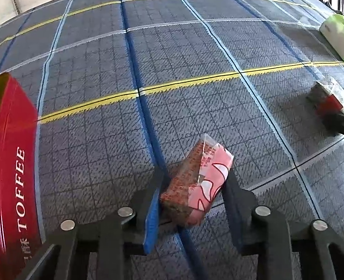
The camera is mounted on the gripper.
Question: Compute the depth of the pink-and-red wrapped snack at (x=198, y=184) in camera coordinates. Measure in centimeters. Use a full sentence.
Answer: The pink-and-red wrapped snack at (x=198, y=184) is at a depth of 9.9 centimetres.

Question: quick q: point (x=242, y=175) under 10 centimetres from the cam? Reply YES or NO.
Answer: NO

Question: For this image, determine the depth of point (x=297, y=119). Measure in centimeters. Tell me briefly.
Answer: The photo places point (x=297, y=119) at a depth of 16.0 centimetres.

